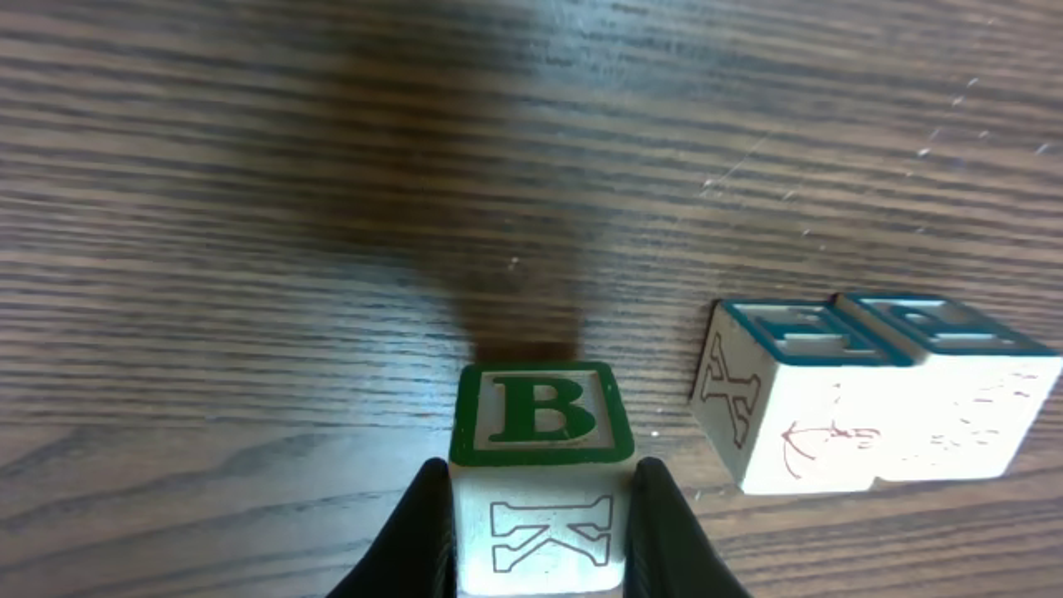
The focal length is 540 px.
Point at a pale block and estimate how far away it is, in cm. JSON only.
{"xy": [987, 371], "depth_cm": 10.3}
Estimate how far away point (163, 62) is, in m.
0.09
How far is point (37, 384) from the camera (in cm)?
11.2
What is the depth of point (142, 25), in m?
0.09
